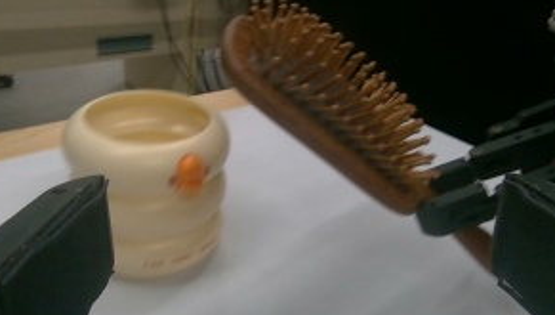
Operator: Less than 10 cm between the lens and the spot at pixel x=197, y=243?
Robot: No.
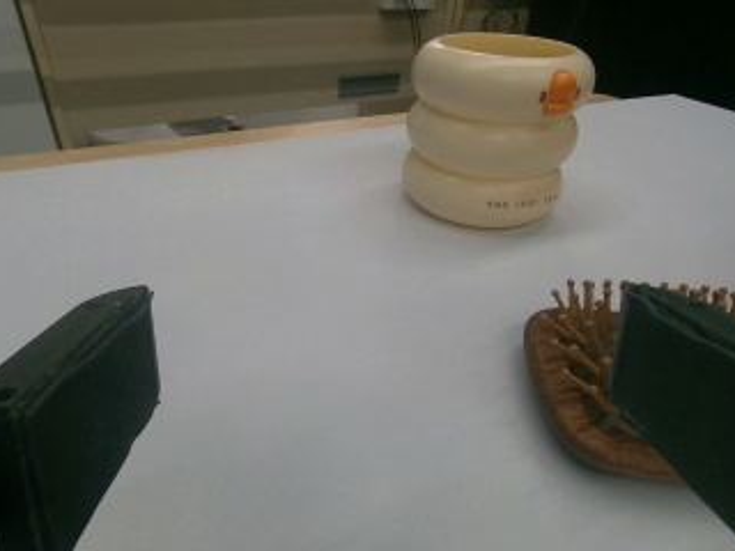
Operator: Less than 200 cm between the lens and the spot at pixel x=14, y=49?
Robot: Yes.
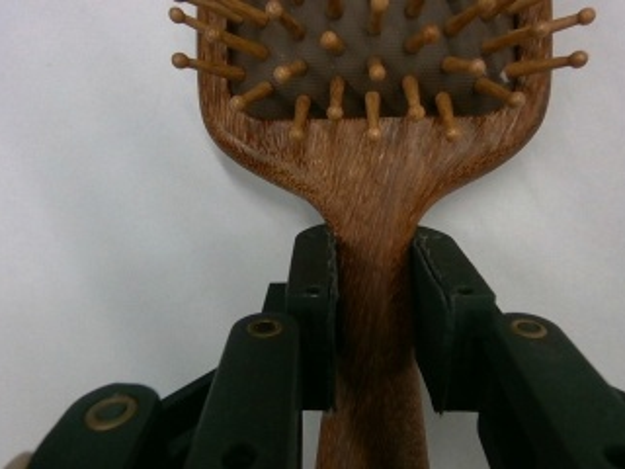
Operator: Less than 14 cm between the lens and the spot at pixel x=547, y=94?
Robot: Yes.
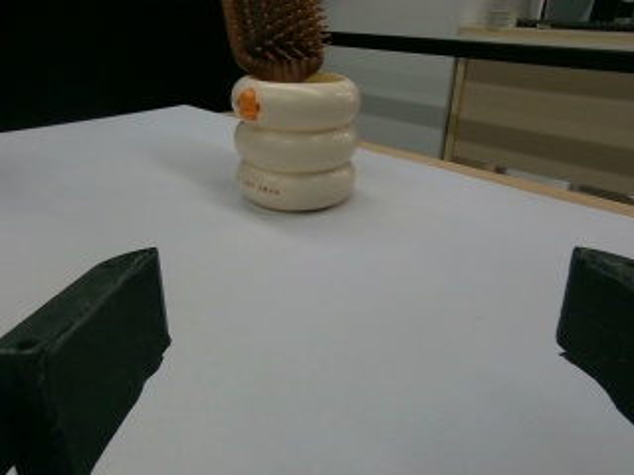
Operator: Less than 200 cm between the lens and the spot at pixel x=468, y=64?
Robot: Yes.
